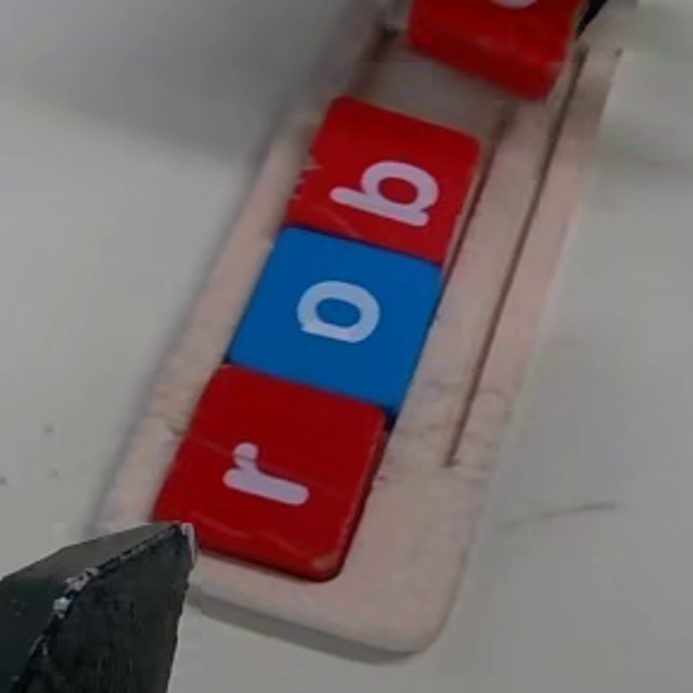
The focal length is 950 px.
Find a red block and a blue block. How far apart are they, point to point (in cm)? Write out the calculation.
Red block: at (274, 466), depth ≈ 15.4 cm
Blue block: at (339, 317), depth ≈ 16.5 cm
Gap in the image plane ≈ 2.8 cm
Depth gap = 16.5 − 15.4 = 1.1 cm
Total distance = √(gap in the image plane² + depth gap²) = √(2.8² + 1.1²) = 3.0 cm
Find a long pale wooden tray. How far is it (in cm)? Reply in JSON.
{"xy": [392, 593], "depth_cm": 15.2}
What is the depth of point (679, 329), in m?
0.177
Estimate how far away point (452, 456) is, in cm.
16.3
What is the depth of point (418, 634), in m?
0.150
